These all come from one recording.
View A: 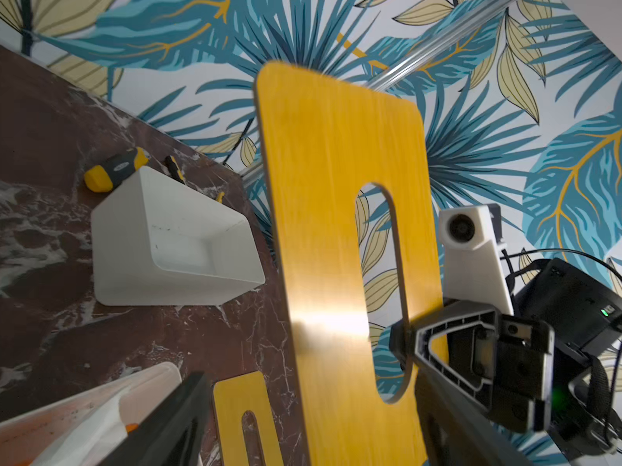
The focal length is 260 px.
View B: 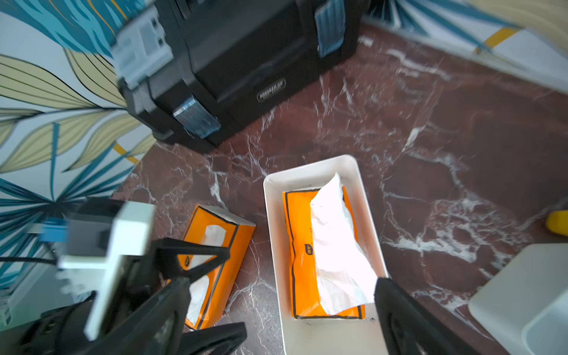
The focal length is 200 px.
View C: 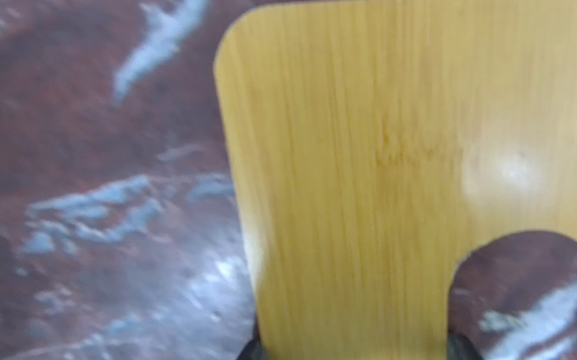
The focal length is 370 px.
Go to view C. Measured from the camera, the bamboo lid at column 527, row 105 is 67 mm away.
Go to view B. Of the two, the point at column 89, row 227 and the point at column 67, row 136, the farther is the point at column 67, row 136.
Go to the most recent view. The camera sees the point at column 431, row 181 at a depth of 77 mm.
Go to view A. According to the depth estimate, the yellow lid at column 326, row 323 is 115 mm from the camera.
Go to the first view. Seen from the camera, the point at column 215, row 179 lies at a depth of 656 mm.
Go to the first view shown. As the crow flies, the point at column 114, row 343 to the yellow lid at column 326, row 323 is 290 mm.
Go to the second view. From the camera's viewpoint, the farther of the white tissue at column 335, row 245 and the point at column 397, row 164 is the point at column 397, row 164.
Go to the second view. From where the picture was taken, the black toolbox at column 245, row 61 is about 304 mm away.
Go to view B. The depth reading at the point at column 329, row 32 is 312 mm.
